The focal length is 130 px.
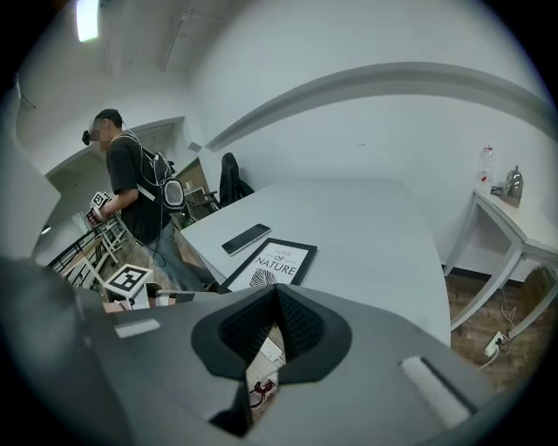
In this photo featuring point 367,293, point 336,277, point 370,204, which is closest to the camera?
point 367,293

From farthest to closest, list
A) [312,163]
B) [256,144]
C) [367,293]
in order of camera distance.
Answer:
[256,144]
[312,163]
[367,293]

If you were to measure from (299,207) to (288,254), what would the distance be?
0.302 metres

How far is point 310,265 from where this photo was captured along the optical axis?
286 mm

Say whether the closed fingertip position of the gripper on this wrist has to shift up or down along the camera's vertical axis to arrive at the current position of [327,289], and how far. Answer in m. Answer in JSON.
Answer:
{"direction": "down", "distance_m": 0.076}

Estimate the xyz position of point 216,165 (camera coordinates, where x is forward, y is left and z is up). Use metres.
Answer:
(2.250, 1.192, 1.048)

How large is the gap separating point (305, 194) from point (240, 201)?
43.7 cm

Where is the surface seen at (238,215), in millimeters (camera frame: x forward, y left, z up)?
(639, 206, 28)

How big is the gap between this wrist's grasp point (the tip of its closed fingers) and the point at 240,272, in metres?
0.221

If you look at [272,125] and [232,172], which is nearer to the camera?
[272,125]

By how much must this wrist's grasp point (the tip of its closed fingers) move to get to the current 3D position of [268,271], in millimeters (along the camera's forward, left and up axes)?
(178, 19, -60)

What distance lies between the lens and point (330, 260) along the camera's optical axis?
286 millimetres

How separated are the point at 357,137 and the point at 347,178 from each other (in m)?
0.305

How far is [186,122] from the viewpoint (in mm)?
1745

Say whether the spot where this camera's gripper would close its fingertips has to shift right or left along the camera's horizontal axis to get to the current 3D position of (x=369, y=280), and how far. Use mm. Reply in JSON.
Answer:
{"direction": "right", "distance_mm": 181}

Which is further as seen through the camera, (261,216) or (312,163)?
(312,163)

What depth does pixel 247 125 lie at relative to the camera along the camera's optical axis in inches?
52.94

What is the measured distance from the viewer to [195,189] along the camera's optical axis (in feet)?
11.157

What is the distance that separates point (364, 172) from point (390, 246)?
2.586 ft

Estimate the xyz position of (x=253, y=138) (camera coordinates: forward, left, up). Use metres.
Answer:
(1.381, 0.310, 0.977)

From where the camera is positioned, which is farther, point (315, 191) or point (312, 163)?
point (312, 163)

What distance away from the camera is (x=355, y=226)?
0.371m

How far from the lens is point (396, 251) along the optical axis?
24.7 cm

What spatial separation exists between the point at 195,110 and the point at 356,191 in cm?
286.1

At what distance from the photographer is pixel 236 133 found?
152.2cm

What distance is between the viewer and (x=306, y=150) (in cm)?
106.0

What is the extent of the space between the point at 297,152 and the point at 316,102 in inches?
17.64
